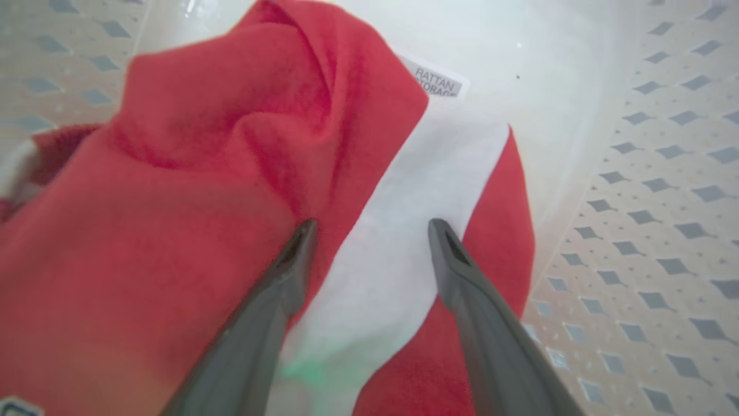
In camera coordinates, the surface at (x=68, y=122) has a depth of 0.094 metres.
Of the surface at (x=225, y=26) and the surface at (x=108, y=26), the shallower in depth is the surface at (x=108, y=26).
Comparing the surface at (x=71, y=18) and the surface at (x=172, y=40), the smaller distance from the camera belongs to the surface at (x=71, y=18).
